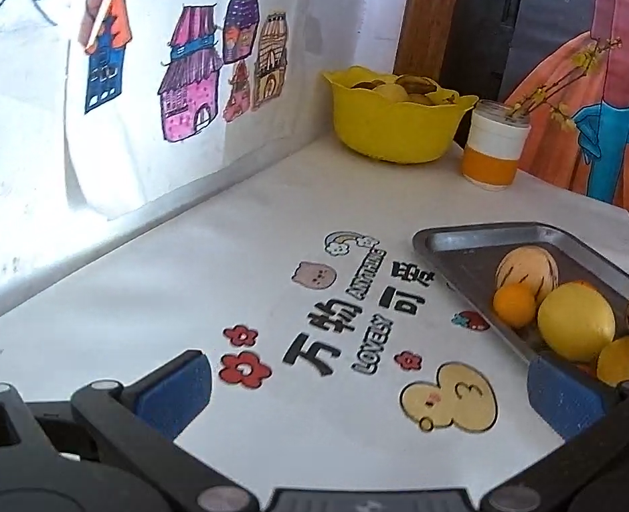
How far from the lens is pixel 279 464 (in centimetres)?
22.7

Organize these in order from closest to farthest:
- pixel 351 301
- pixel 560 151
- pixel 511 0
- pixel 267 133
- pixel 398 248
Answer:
1. pixel 351 301
2. pixel 398 248
3. pixel 267 133
4. pixel 511 0
5. pixel 560 151

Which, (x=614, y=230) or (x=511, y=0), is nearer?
(x=614, y=230)

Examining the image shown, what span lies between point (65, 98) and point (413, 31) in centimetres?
59.4

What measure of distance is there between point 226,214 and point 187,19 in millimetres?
175

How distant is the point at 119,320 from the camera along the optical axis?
281 mm

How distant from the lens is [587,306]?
0.302 m

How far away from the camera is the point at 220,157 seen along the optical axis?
44.6 cm

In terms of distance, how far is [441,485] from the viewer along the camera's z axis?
22.4 centimetres

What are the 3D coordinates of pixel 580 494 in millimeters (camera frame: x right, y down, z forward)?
(34, 32, 53)

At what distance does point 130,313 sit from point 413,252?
0.256 m

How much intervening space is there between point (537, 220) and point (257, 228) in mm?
344

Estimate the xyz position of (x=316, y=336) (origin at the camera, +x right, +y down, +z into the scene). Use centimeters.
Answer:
(0.1, 5.2, 32.1)

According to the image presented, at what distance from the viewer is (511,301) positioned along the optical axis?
343 mm

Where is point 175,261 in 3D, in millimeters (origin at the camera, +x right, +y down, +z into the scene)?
(-103, 4, 357)

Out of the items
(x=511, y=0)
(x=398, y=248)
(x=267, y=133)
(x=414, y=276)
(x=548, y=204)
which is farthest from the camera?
(x=511, y=0)

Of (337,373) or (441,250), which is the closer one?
(337,373)

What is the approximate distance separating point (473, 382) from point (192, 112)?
30.0 centimetres

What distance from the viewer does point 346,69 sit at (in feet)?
2.361

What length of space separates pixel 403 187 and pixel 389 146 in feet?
0.227

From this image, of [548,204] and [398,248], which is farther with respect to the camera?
[548,204]

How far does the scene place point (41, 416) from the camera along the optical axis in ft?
0.278

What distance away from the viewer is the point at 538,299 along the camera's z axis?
354mm
